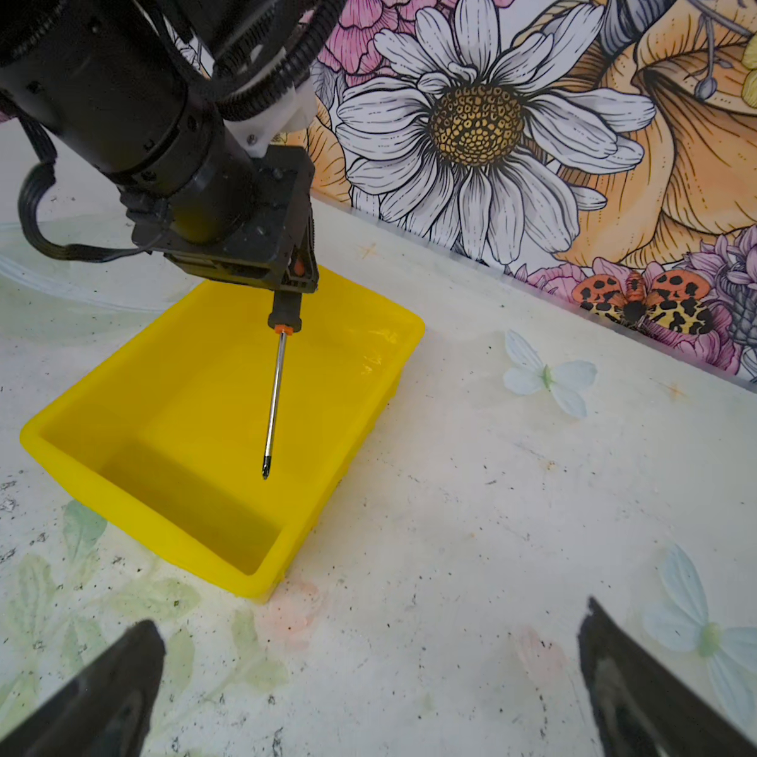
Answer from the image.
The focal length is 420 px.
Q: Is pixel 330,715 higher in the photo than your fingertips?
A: No.
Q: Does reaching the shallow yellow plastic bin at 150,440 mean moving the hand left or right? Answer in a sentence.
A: In the photo, the shallow yellow plastic bin at 150,440 is found to the left of the gripper.
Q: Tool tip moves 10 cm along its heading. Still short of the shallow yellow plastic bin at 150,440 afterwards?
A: Yes.
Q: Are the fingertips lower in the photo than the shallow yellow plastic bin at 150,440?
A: Yes.
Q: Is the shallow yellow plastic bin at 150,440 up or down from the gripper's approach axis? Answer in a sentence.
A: In gripper coordinates, pointing straight at the shallow yellow plastic bin at 150,440 requires the gripper to move down.
